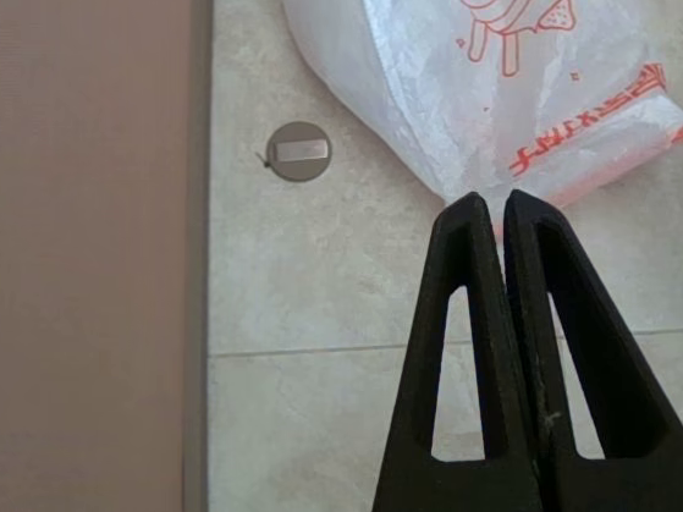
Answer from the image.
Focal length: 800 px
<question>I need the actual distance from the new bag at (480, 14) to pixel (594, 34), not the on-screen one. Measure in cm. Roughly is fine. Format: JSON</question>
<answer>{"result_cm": 10}</answer>
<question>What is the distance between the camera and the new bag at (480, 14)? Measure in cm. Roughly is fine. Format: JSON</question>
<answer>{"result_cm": 67}</answer>
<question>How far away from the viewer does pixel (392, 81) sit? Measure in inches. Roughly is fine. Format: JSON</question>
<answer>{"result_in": 26}</answer>
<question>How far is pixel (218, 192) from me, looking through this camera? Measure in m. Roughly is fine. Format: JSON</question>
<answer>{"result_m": 0.72}</answer>
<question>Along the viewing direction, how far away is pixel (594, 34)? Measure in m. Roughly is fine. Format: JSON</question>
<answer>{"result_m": 0.65}</answer>
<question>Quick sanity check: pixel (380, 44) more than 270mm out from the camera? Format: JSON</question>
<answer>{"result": true}</answer>
